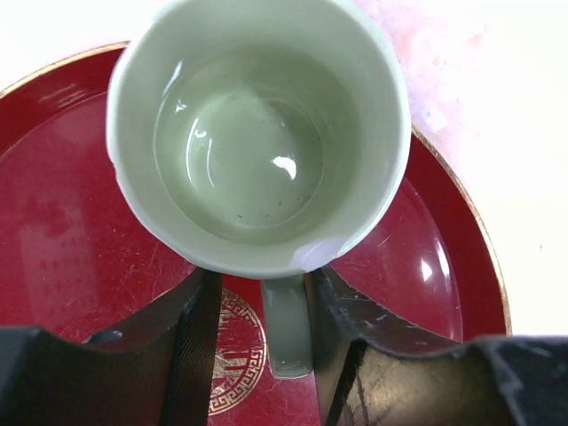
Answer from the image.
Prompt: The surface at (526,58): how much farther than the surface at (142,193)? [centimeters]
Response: 9.9

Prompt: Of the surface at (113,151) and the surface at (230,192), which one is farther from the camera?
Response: surface at (230,192)

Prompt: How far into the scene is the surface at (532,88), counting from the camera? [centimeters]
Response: 21.5

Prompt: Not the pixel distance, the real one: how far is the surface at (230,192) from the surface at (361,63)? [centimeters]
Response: 6.3

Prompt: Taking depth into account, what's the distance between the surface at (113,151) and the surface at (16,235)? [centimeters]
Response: 12.1

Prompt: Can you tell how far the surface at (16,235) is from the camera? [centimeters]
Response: 18.8

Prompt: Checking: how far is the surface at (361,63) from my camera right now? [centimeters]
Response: 12.0

